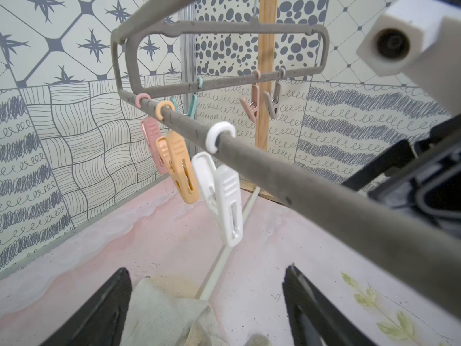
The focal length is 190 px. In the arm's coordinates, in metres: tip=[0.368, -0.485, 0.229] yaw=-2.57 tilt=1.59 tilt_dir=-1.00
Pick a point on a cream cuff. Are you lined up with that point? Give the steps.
Cream cuff: at (167, 308)
Going straight down, the gripper lands: below the picture
Offset right in the picture ≈ -0.054 m
Offset up in the picture ≈ 0.085 m
Picture right, in the arm's axes = (cos(yaw), sin(yaw)) = (cos(-2.57), sin(-2.57)) = (-0.841, -0.541)
Picture up, in the arm's axes = (-sin(yaw), cos(yaw)) = (0.541, -0.841)
Move = offset right * picture right + offset up * picture up = -0.054 * (-0.841, -0.541) + 0.085 * (0.541, -0.841) = (0.091, -0.042) m
New position = tip + move = (0.368, -0.485) + (0.091, -0.042) = (0.459, -0.527) m
Length of the move = sqrt(0.091^2 + (-0.042)^2) = 0.100 m
Lined up (within 0.02 m)? 0.100 >= 0.02, so no
